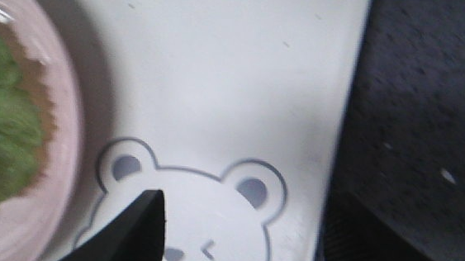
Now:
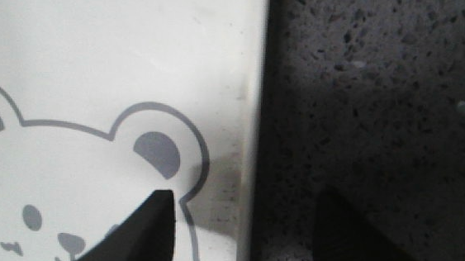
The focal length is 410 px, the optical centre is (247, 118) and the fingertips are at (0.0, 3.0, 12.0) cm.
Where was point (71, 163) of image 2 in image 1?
[188, 198]
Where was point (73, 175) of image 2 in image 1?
[188, 206]
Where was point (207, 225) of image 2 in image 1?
[280, 243]
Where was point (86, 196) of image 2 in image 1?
[194, 222]
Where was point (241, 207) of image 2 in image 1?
[305, 230]
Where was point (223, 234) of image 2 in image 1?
[291, 249]
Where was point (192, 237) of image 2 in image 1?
[267, 250]
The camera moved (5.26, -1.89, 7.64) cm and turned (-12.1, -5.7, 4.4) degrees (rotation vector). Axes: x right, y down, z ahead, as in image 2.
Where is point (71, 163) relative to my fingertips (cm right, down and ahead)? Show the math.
Same point in image 1: (188, 198)
Lens distortion: small
Without the rotation = (188, 198) rotated by (12.1, 5.7, -4.4) degrees = (233, 113)
Disparity in x = 233 − 71 = 162 px
Pixels from centre = 233 − 247 = -14 px
Depth = (focal length × move right − pixels from centre × move ahead) ÷ disparity = (410 × 5.26 − (-14) × 7.64) ÷ 162 = (2156.6 − (-106.96)) ÷ 162 = 2263.56 ÷ 162 = 14.0 cm
Right of the camera = (x − centre x) × depth ÷ focal length = (71 − 247) × 14.0 ÷ 410 = -6.0 cm
Down from the camera = (y − centre y) × depth ÷ focal length = (163 − 118) × 14.0 ÷ 410 = 1.5 cm
From the fingertips = (right, down, depth) − fingertips = (-6.0, 1.5, 14.0) − (0.0, 3.0, 12.0) = (-6.0, -1.5, 2.0) cm
If I closed now, would that point be between the fingertips? no
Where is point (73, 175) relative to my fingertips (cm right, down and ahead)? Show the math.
Same point in image 1: (188, 206)
Lens distortion: small
Without the rotation = (188, 206) rotated by (12.1, 5.7, -4.4) degrees = (234, 120)
Disparity in x = 234 − 73 = 161 px
Pixels from centre = 234 − 247 = -13 px
Depth = (focal length × move right − pixels from centre × move ahead) ÷ disparity = (410 × 5.26 − (-13) × 7.64) ÷ 161 = (2156.6 − (-99.32)) ÷ 161 = 2255.92 ÷ 161 = 14.0 cm
Right of the camera = (x − centre x) × depth ÷ focal length = (73 − 247) × 14.0 ÷ 410 = -5.9 cm
Down from the camera = (y − centre y) × depth ÷ focal length = (175 − 118) × 14.0 ÷ 410 = 1.9 cm
From the fingertips = (right, down, depth) − fingertips = (-5.9, 1.9, 14.0) − (0.0, 3.0, 12.0) = (-5.9, -1.1, 2.0) cm
If I closed now, would that point be between the fingertips? no
